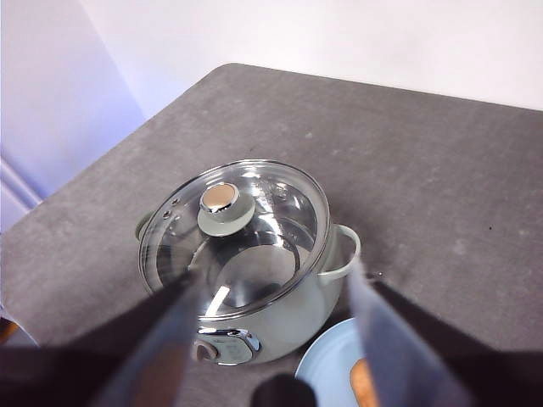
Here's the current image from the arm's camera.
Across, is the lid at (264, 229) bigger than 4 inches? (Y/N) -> Y.
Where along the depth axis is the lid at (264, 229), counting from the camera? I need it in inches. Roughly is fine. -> 22 inches.
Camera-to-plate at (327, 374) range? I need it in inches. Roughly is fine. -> 18 inches.
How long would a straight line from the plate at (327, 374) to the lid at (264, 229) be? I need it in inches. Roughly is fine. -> 8 inches.
